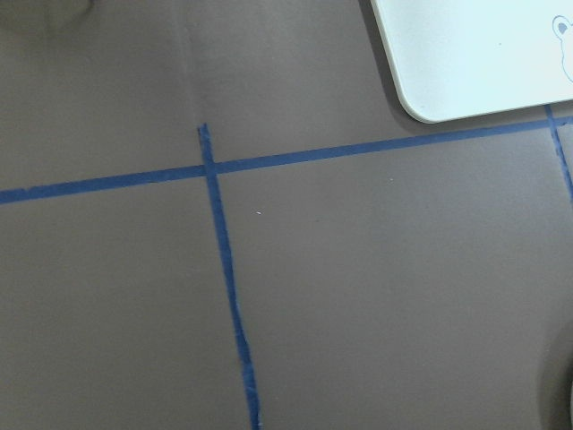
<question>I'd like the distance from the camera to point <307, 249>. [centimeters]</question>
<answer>36.2 cm</answer>
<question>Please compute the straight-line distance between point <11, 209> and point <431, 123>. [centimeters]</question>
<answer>37.9 cm</answer>
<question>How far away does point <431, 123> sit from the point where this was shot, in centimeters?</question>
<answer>42.5 cm</answer>
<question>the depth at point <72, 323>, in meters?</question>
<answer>0.298 m</answer>
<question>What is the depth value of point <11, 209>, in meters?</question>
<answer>0.298 m</answer>
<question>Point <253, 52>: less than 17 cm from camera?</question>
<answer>No</answer>
